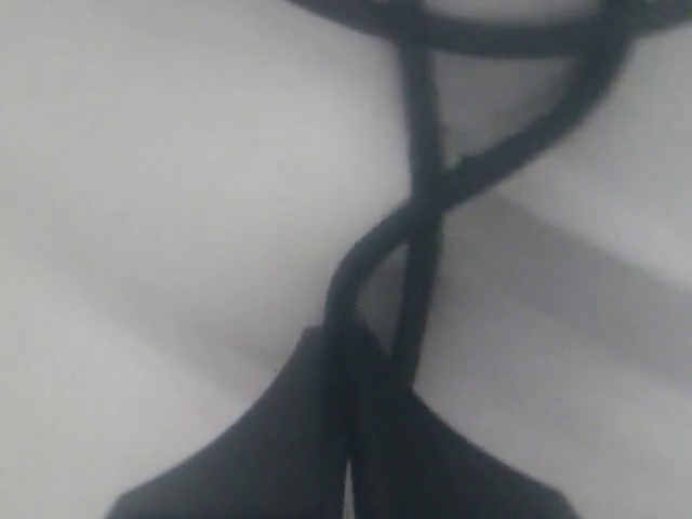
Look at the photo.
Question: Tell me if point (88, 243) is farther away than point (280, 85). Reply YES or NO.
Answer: YES

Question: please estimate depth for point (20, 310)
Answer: 0.139 m

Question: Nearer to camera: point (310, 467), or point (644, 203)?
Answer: point (310, 467)

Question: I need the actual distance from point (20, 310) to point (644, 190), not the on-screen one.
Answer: 0.147 m

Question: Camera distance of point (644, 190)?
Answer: 0.099 m

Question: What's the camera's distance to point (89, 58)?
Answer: 0.120 m

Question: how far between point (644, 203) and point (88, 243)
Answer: 0.121 m

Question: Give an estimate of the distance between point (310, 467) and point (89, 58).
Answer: 0.102 m

